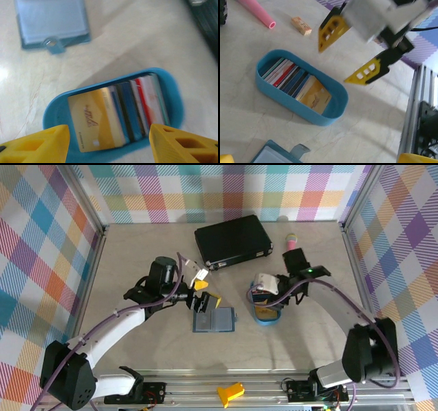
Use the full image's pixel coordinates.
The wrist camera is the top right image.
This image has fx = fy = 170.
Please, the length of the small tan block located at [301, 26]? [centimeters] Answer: About 6.7 centimeters
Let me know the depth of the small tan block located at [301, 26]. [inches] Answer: About 19.0 inches
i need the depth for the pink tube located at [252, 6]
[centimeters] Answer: About 43.9 centimeters
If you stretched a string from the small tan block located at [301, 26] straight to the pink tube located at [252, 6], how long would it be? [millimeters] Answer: About 134 millimeters
